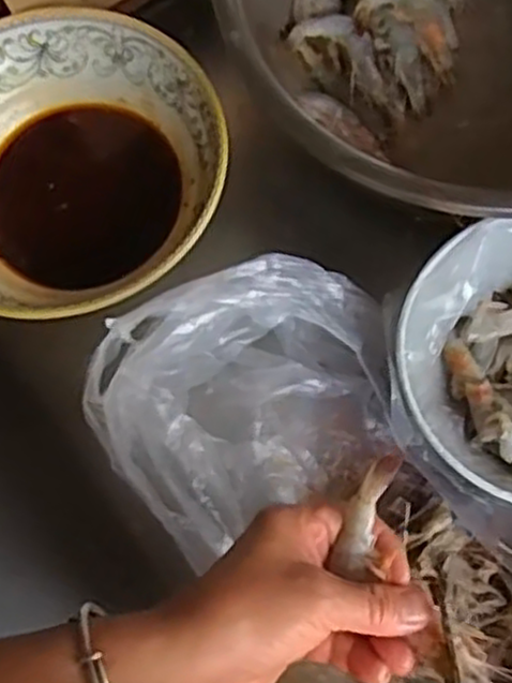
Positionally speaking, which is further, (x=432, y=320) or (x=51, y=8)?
(x=51, y=8)

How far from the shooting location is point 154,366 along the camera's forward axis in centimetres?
48.1

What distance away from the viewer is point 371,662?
0.34 metres

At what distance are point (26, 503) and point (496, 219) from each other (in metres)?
1.03

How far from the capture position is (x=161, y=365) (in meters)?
0.48

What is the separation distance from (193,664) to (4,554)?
110.6 cm

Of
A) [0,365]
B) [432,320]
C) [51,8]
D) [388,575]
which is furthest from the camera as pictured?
[0,365]

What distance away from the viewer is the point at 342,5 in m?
0.64

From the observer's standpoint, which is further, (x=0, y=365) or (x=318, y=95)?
(x=0, y=365)

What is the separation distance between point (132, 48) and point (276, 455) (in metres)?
0.31

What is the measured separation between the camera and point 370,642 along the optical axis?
1.110 feet

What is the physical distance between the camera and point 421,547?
45.1 centimetres

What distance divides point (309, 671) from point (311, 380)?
173 millimetres

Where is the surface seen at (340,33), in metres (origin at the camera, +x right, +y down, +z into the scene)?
(0.065, -0.230, 0.622)

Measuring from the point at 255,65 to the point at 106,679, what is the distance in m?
0.37

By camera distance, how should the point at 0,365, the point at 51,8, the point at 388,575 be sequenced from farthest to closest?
the point at 0,365, the point at 51,8, the point at 388,575

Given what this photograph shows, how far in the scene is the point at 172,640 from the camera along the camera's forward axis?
0.992 ft

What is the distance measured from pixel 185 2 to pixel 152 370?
13.06 inches

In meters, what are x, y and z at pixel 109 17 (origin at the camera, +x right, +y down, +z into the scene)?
(-0.098, -0.220, 0.582)

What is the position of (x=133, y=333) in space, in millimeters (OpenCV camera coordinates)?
(-72, -3, 482)

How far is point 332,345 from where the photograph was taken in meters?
0.53

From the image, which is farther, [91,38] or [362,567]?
[91,38]

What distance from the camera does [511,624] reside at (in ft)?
1.43
